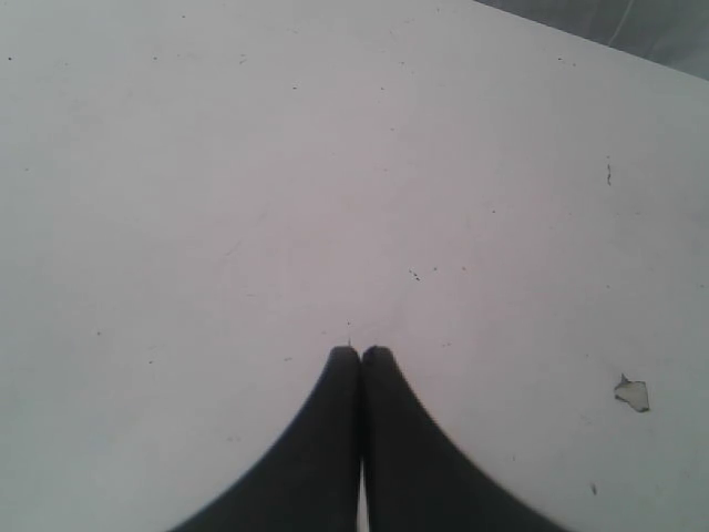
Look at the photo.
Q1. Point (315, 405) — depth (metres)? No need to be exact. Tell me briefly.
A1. It's 0.09 m away.

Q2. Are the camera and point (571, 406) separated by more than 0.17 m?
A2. Yes.

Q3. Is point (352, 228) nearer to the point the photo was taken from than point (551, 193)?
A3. Yes.

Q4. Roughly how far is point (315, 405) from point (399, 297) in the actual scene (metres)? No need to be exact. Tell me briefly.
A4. It's about 0.24 m.

